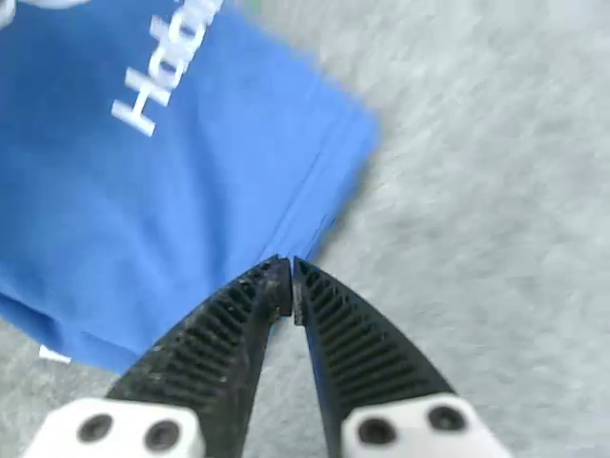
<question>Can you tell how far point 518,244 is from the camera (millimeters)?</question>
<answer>Approximately 237 millimeters.</answer>
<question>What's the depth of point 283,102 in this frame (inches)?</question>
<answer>Estimated at 7.8 inches.</answer>
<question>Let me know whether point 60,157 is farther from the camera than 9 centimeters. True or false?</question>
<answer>True.</answer>
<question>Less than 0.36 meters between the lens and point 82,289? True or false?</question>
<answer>True.</answer>
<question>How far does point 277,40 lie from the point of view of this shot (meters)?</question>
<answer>About 0.198 meters from the camera.</answer>
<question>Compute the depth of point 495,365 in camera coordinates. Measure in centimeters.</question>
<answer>About 24.3 centimeters from the camera.</answer>
